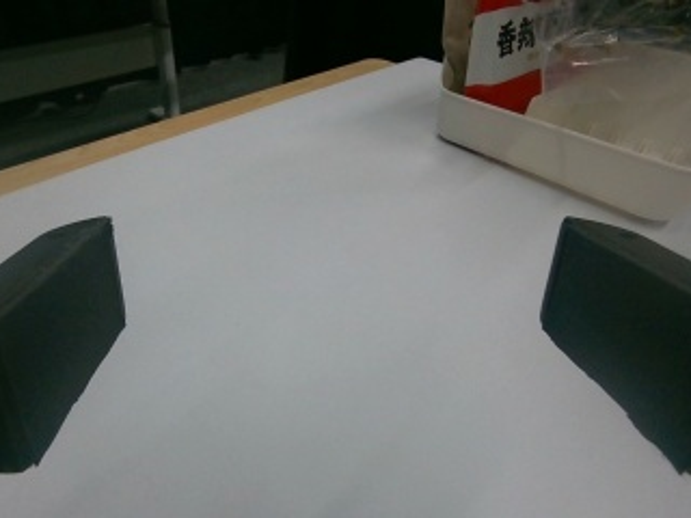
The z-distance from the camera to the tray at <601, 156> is 37.4 centimetres.
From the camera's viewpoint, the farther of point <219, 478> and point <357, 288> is point <357, 288>.
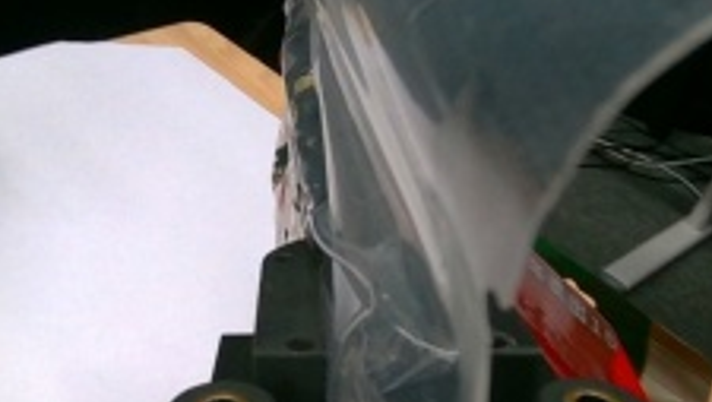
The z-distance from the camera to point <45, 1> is 129.6 centimetres.
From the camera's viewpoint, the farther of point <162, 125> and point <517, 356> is point <162, 125>.
